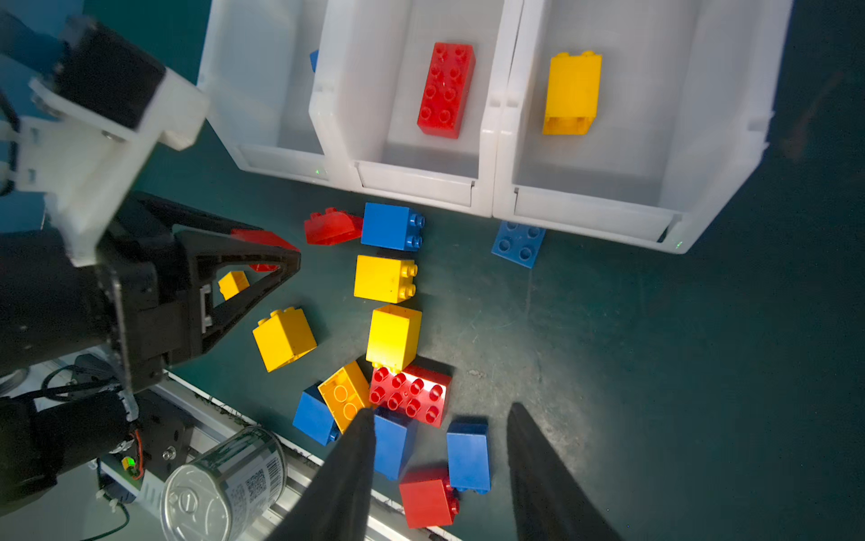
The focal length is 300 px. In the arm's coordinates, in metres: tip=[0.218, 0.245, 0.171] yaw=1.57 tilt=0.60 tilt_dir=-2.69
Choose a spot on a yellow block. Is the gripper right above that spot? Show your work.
Yellow block: pixel (343, 391)
Spot straight below the gripper: (487, 330)
Gap right in the image: about -0.120 m
Gap up in the image: about -0.049 m
Image right, in the arm's axes = (cos(yaw), sin(yaw)) = (cos(1.57), sin(1.57)) = (0.001, 1.000)
Image up, in the arm's axes = (-sin(yaw), cos(yaw)) = (-1.000, 0.001)
Move = gap right * image right + gap up * image up = -0.120 * (0.001, 1.000) + (-0.049) * (-1.000, 0.001) = (0.049, -0.120) m
New position = tip + move = (0.218, 0.245) + (0.049, -0.120) = (0.267, 0.125) m
Length of the move = sqrt(0.049^2 + (-0.120)^2) = 0.130 m
Lined up (within 0.02 m)? 0.130 >= 0.02, so no
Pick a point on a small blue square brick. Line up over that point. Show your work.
Small blue square brick: pixel (392, 224)
Spot straight below the gripper: (487, 330)
Gap right in the image: about -0.070 m
Gap up in the image: about 0.080 m
Image right, in the arm's axes = (cos(yaw), sin(yaw)) = (cos(1.57), sin(1.57)) = (0.001, 1.000)
Image up, in the arm's axes = (-sin(yaw), cos(yaw)) = (-1.000, 0.001)
Move = gap right * image right + gap up * image up = -0.070 * (0.001, 1.000) + 0.080 * (-1.000, 0.001) = (-0.080, -0.070) m
New position = tip + move = (0.218, 0.245) + (-0.080, -0.070) = (0.138, 0.175) m
Length of the move = sqrt((-0.080)^2 + (-0.070)^2) = 0.106 m
Already lined up (within 0.02 m)? 0.106 >= 0.02, so no
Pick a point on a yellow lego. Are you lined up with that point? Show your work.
Yellow lego: pixel (575, 72)
Spot straight below the gripper: (487, 330)
Gap right in the image: about 0.066 m
Gap up in the image: about 0.169 m
Image right, in the arm's axes = (cos(yaw), sin(yaw)) = (cos(1.57), sin(1.57)) = (0.001, 1.000)
Image up, in the arm's axes = (-sin(yaw), cos(yaw)) = (-1.000, 0.001)
Move = gap right * image right + gap up * image up = 0.066 * (0.001, 1.000) + 0.169 * (-1.000, 0.001) = (-0.169, 0.066) m
New position = tip + move = (0.218, 0.245) + (-0.169, 0.066) = (0.049, 0.311) m
Length of the move = sqrt((-0.169)^2 + 0.066^2) = 0.181 m
Lined up (within 0.02 m)? 0.181 >= 0.02, so no
